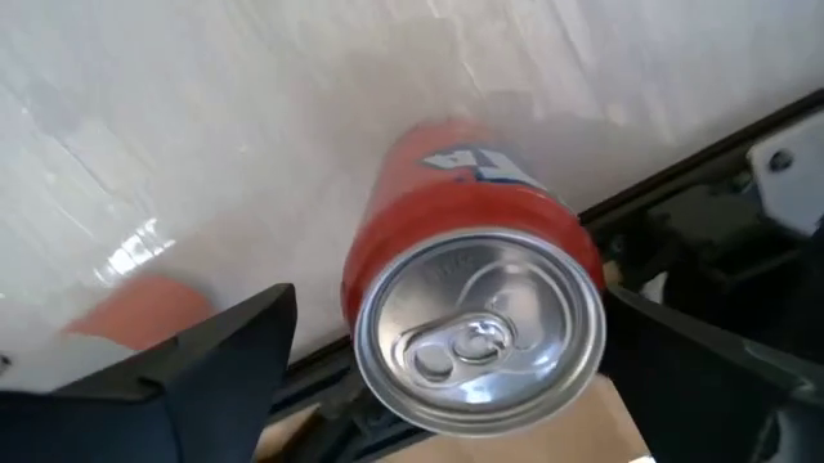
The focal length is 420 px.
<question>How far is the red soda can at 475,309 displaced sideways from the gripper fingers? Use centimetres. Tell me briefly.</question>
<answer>Maybe 0.4 cm to the right.</answer>
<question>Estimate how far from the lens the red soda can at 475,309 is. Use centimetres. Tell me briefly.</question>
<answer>About 9.0 cm.</answer>
